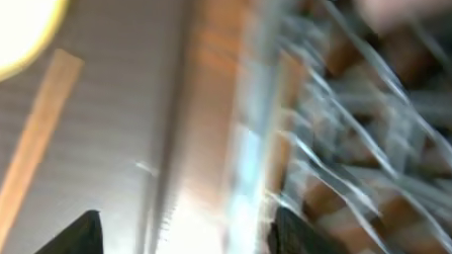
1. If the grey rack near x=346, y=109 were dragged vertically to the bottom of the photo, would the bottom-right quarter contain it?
yes
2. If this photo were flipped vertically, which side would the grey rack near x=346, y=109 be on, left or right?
right
